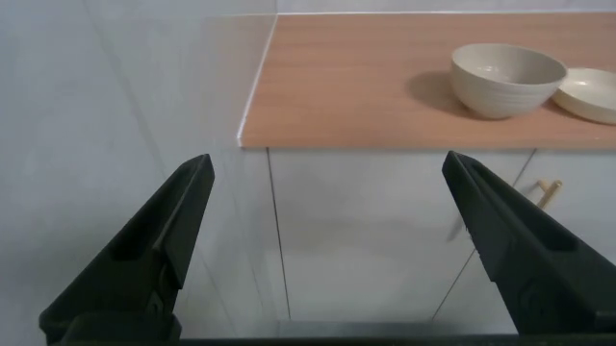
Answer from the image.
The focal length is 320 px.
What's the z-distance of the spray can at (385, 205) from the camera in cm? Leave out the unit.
Spray can not found
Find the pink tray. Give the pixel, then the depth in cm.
Not in the image
Give a pixel on a cabinet, and its distance along the optical axis in cm.
(365, 240), 61.0 centimeters
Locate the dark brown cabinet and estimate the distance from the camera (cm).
Not in view
